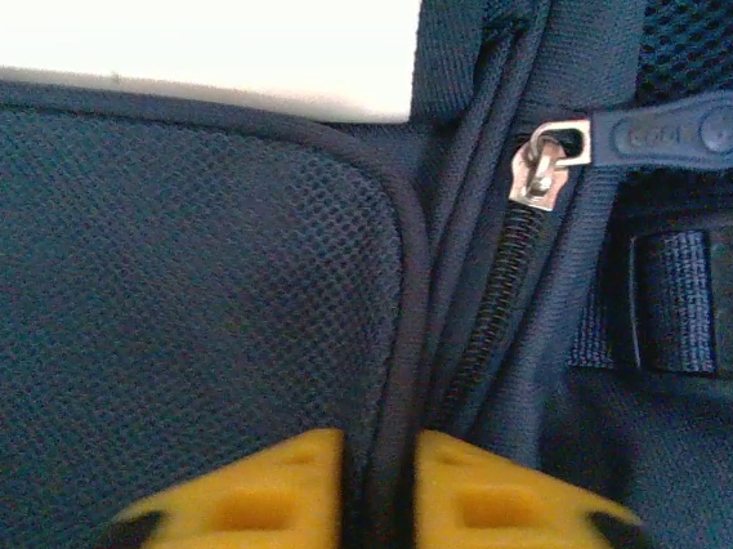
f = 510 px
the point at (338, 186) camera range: 8.9 cm.
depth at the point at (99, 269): 9.9 cm.
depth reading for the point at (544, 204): 9.0 cm.
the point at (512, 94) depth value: 9.1 cm.
